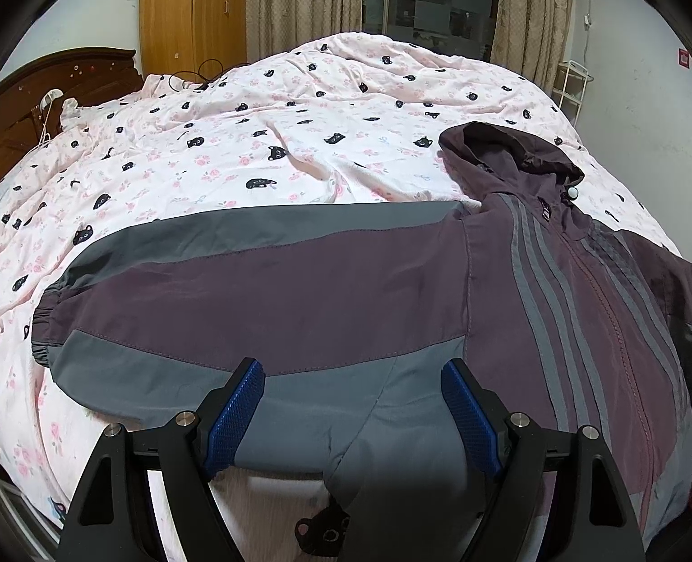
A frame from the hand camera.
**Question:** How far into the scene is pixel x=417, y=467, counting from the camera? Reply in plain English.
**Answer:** Looking through the camera, pixel x=417, y=467 is about 8.1 cm away.

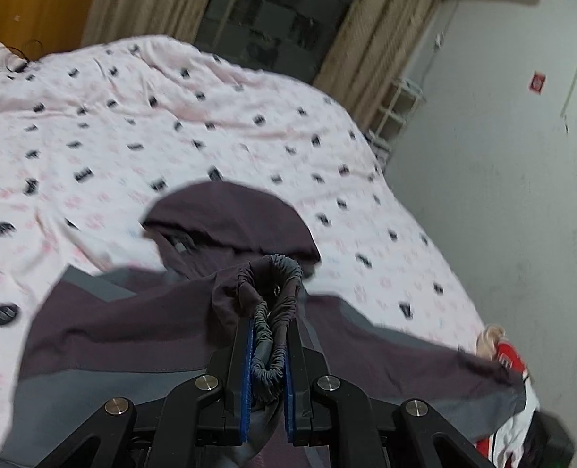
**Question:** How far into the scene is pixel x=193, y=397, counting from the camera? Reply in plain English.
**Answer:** Looking through the camera, pixel x=193, y=397 is about 6.4 cm away.

